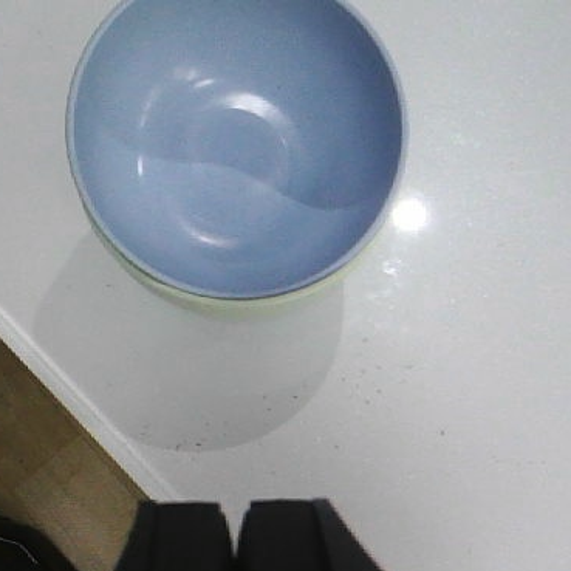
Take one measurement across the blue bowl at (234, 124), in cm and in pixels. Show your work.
Actual size ≈ 13.3 cm
Edge pixels: (68, 149), (400, 149)
Size in the image = 400 - 68 = 332 px
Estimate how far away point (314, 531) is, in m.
0.105
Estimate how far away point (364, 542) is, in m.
0.323
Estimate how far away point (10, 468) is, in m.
1.060
